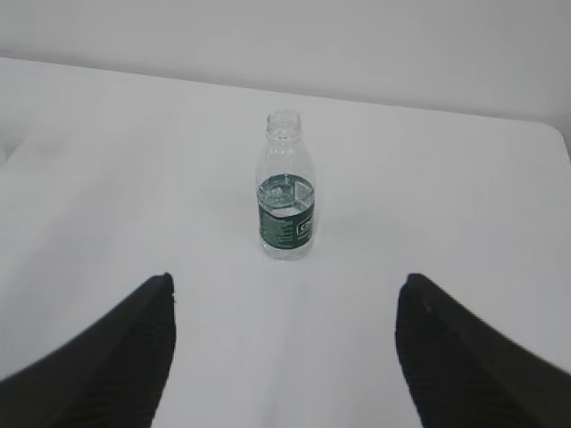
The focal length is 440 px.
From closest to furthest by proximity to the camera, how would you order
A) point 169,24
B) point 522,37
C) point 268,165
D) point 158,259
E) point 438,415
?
point 438,415 < point 268,165 < point 158,259 < point 522,37 < point 169,24

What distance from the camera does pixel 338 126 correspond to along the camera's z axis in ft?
2.088

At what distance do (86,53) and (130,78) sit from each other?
107 millimetres

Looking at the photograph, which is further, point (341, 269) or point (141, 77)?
point (141, 77)

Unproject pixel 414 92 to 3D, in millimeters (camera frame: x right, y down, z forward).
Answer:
(192, -160, 665)

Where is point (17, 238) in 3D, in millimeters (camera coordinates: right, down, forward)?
(-307, 46, 502)

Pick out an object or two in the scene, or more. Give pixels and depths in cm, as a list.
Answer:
- bottle (285, 201): 41.1 cm

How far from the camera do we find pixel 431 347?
9.3cm

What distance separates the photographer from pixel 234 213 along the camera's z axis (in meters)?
0.525

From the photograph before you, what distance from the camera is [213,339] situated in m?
0.418

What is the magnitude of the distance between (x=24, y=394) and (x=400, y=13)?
2.015 ft

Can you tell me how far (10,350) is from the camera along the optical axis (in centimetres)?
41.2

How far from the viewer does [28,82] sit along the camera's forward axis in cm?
71.5

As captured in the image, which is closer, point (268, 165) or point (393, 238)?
point (268, 165)

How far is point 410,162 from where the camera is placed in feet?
1.914

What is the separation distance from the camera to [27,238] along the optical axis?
502mm

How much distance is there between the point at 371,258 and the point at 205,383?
21.2 cm

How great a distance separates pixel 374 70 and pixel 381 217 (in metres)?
0.251
